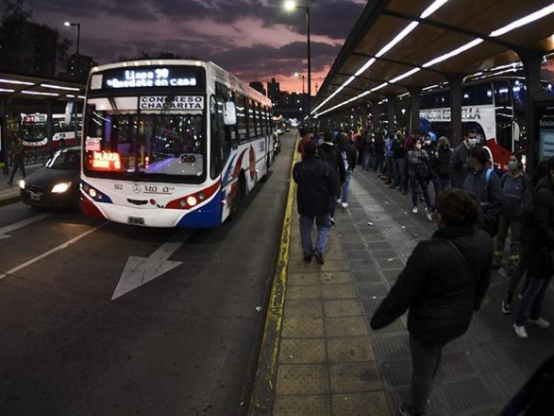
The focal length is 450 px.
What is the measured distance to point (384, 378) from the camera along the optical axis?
161 inches

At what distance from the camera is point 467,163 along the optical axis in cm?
760

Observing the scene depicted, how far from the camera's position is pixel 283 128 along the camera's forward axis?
71.3 m

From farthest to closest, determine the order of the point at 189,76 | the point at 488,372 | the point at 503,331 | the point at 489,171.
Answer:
the point at 189,76, the point at 489,171, the point at 503,331, the point at 488,372

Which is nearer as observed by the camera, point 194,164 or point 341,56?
point 194,164

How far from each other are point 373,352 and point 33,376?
10.7 ft

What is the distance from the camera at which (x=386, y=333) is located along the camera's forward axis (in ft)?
16.2

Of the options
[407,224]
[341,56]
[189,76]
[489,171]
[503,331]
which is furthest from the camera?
[341,56]

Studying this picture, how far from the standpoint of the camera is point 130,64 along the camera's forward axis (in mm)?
8222

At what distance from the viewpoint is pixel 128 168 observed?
323 inches

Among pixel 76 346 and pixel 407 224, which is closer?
pixel 76 346

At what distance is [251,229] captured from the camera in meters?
10.0

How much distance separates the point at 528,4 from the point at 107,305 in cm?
702

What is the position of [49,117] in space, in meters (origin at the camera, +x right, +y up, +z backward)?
(-9.76, 3.87, -19.19)

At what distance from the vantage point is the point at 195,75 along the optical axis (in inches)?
318

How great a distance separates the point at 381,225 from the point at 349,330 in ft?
15.6

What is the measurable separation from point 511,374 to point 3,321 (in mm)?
5472

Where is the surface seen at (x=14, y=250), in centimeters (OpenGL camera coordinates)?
(-476, -76, -809)

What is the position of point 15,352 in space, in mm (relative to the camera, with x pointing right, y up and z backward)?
(-2724, -1499, -4648)

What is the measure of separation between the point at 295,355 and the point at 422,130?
20.0 metres

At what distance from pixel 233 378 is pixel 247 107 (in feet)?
31.1

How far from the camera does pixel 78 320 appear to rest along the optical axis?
5.42m

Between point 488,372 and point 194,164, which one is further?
point 194,164
